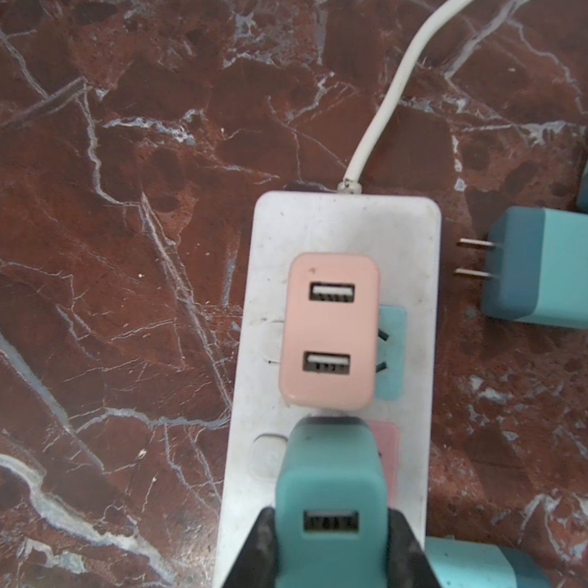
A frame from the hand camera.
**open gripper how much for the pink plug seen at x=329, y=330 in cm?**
2.5 cm

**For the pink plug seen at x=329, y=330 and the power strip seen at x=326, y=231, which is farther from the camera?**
the power strip

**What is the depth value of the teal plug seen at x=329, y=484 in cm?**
8.2 cm

